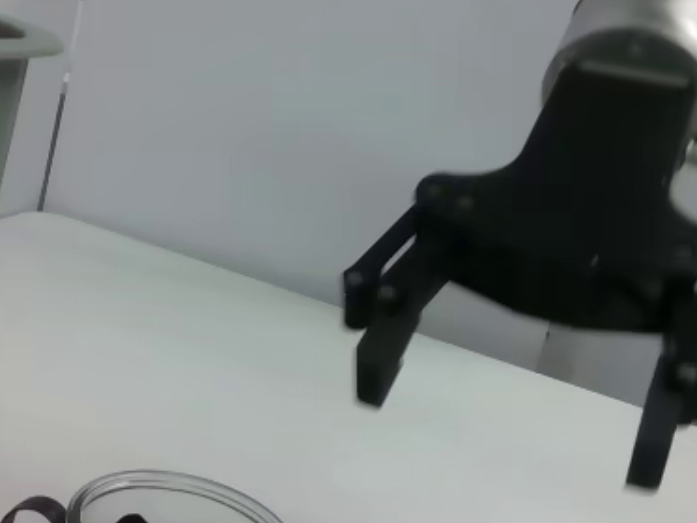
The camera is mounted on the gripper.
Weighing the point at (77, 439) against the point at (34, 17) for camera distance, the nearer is the point at (77, 439).
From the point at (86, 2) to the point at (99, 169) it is 12.4cm.
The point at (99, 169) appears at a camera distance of 85.8cm.
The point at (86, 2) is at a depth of 83.4cm.
